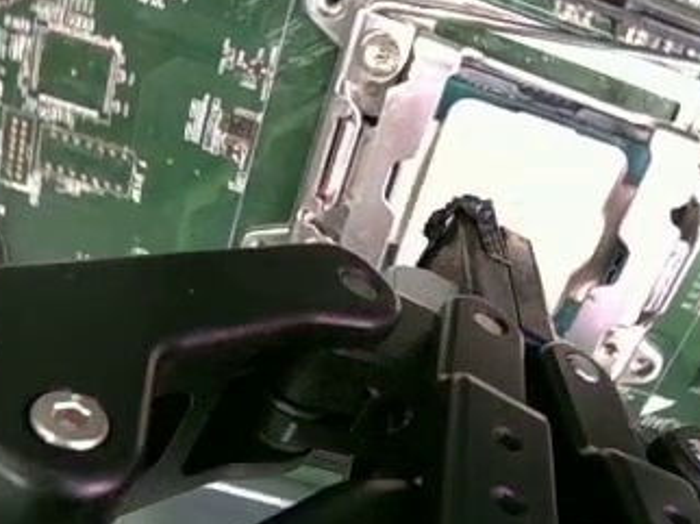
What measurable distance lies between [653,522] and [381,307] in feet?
0.144

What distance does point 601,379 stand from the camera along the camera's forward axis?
127 mm

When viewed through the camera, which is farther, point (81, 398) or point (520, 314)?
point (520, 314)

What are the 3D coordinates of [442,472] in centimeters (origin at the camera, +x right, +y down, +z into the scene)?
(0.9, 2.1, 8.4)

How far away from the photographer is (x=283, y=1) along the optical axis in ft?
0.573

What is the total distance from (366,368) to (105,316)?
37 millimetres

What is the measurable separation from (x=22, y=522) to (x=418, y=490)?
0.038 meters

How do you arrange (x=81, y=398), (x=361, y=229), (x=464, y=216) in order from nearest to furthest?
(x=81, y=398), (x=464, y=216), (x=361, y=229)

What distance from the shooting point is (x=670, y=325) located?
20.0 cm

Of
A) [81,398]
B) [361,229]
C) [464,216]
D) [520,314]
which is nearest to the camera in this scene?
[81,398]

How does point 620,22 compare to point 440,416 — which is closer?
point 440,416

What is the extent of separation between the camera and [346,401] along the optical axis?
0.114 m

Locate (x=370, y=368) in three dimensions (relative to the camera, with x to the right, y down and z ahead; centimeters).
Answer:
(0.3, 1.4, 11.2)

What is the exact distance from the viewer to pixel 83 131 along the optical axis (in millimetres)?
191

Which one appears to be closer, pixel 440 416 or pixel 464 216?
pixel 440 416

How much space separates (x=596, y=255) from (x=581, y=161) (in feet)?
0.071

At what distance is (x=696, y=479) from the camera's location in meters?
0.111

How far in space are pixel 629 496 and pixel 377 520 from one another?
0.030 m

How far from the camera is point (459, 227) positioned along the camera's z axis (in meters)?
0.159

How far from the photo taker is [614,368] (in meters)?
0.199

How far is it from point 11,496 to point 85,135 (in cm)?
13.3

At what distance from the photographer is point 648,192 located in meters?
0.177

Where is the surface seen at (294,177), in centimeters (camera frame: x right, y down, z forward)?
(-1.2, -1.8, 19.1)
